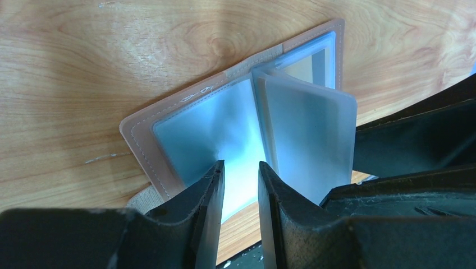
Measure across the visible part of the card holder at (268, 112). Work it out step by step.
Real size ~ 10.9 cm
Edges: (155, 187), (354, 99)
Size in pixels = sqrt((354 - 155)**2 + (187 - 99)**2) = 218 px
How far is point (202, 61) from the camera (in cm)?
12.3
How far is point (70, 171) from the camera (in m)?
0.10
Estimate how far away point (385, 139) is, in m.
0.12
